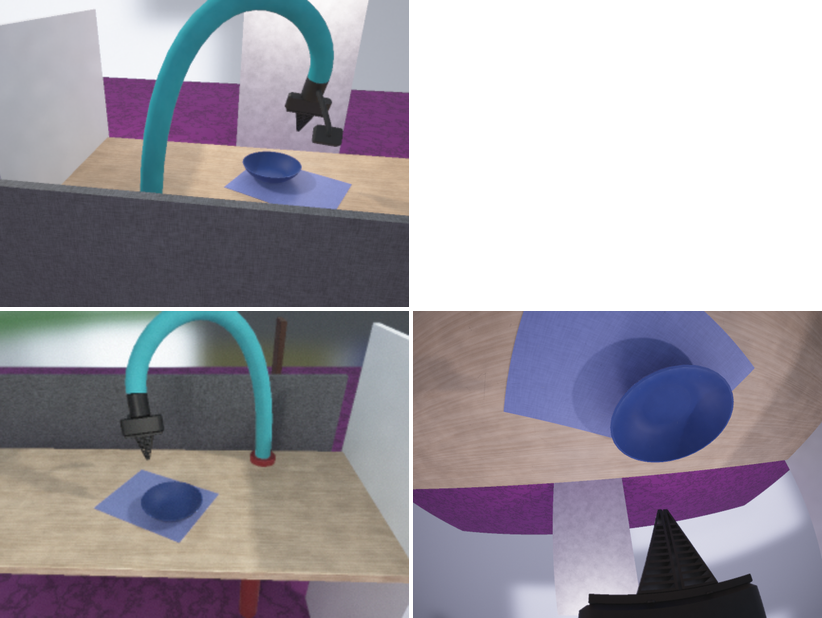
Q: Is the distance from the camera to the surface at (626, 565) smaller than the distance from the camera to the bowl at pixel (671, 413)?
A: Nope
Q: Is the distance from the camera to the surface at (797, 414) smaller than the distance from the camera to the surface at (415, 456)?
A: Nope
Q: Is the distance from the camera to the surface at (632, 356) smaller than the distance from the camera to the surface at (572, 601)?
A: Yep
Q: Is the distance from the camera to the surface at (457, 486) smaller than the distance from the camera to the surface at (717, 430)?
A: Nope
